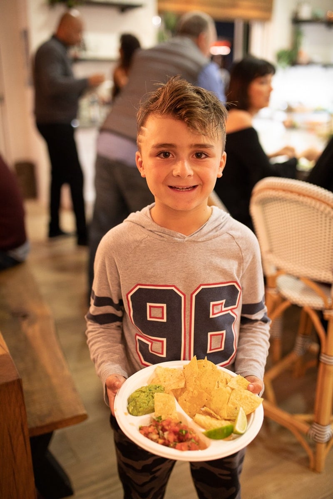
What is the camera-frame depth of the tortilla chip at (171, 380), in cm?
91.1
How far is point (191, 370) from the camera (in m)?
0.890
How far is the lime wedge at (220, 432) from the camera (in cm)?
80.9
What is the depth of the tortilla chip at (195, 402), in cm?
88.4
